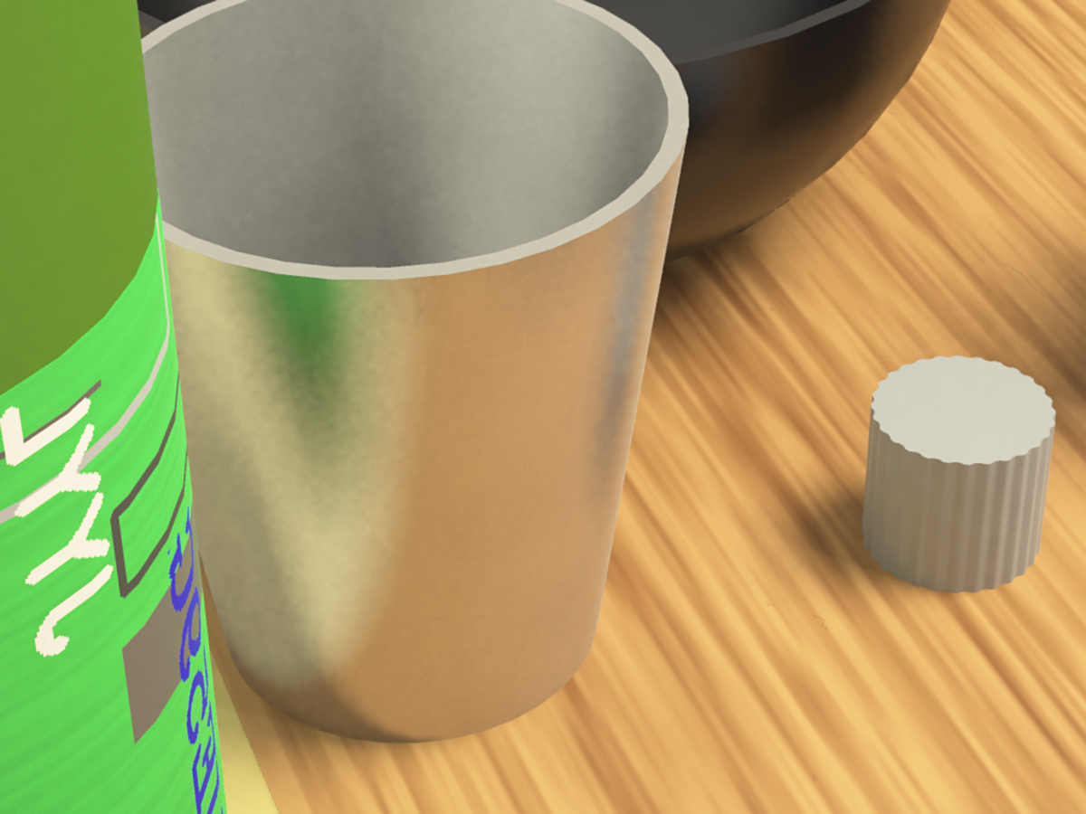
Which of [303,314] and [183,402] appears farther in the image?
[183,402]

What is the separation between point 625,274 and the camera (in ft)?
1.328

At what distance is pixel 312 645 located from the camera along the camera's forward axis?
1.439 ft

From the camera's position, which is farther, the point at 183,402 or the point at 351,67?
the point at 351,67

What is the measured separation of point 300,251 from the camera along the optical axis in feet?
1.542

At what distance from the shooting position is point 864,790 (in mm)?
441

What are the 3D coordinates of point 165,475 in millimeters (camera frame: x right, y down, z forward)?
(-41, 7, 300)

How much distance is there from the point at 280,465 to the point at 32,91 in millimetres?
160

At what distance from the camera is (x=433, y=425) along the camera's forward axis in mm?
402

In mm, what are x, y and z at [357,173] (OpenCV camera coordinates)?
(-31, -39, 467)

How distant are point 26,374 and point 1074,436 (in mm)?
288

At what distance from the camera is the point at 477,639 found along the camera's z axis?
1.434ft

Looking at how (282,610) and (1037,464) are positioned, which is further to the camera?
(1037,464)

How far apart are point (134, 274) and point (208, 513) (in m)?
0.155

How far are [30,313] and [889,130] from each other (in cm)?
36.3

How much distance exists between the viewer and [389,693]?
1.452 feet

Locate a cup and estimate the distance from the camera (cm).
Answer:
(414, 394), 39.7 cm

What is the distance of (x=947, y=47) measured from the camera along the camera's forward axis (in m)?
0.633
